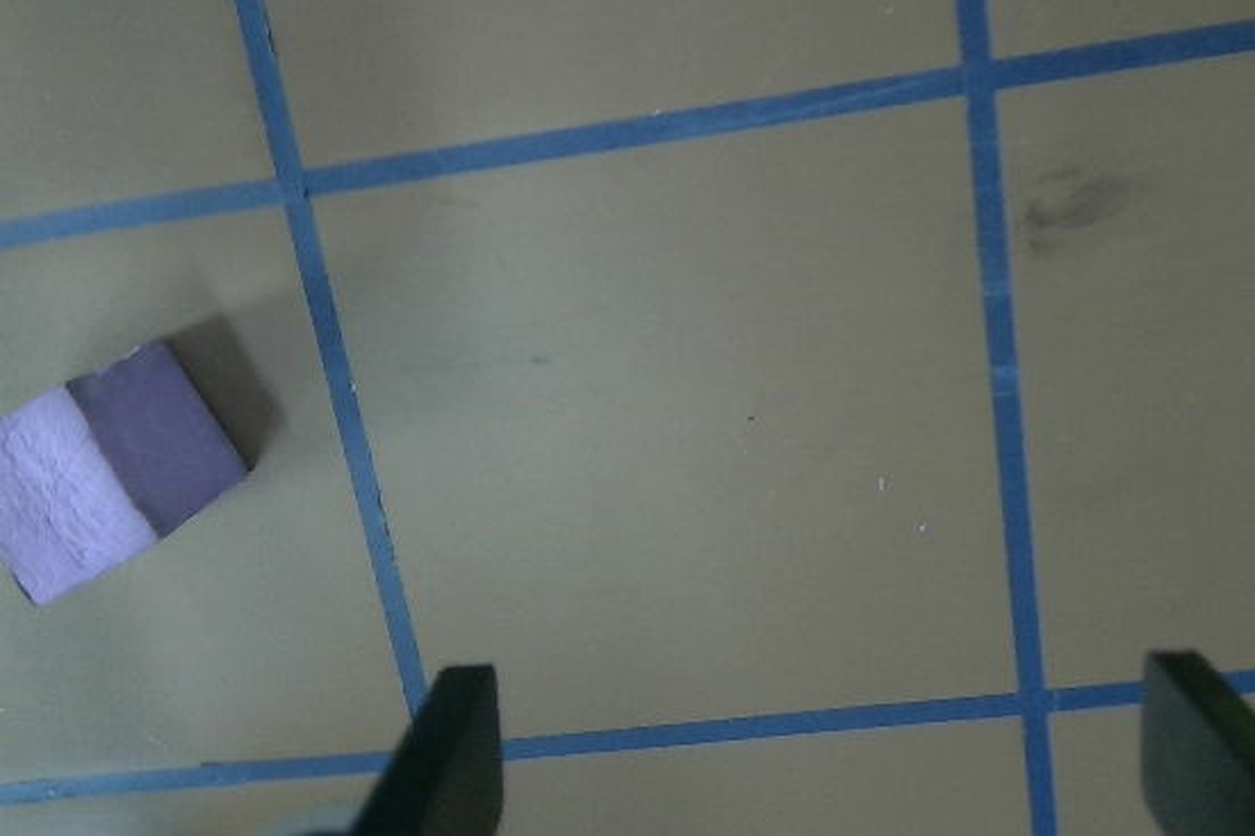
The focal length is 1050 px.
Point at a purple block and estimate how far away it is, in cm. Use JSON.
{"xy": [119, 454], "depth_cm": 35.2}
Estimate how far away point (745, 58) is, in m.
0.36
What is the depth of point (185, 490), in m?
0.37
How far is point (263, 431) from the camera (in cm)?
40.4
